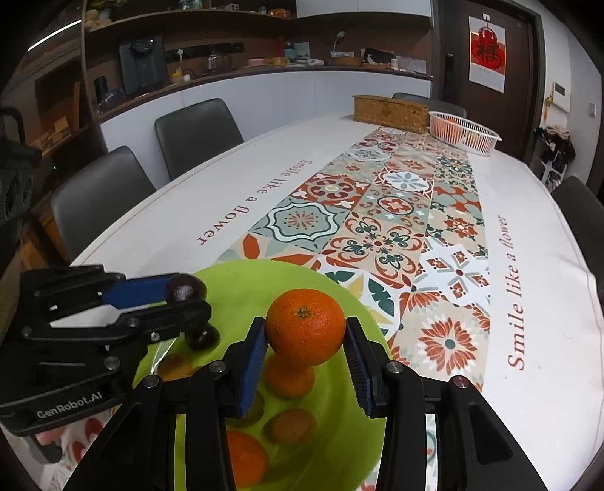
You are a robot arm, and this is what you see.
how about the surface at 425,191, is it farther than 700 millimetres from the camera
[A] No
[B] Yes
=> A
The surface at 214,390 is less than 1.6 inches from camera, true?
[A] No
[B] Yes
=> A
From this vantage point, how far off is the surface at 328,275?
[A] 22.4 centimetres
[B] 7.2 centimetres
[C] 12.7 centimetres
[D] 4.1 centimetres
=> A
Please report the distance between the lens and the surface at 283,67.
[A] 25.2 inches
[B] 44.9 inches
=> B
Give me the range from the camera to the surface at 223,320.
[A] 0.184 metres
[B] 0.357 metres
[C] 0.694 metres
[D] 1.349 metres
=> A
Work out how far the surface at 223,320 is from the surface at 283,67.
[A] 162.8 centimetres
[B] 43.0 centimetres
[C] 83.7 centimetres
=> A
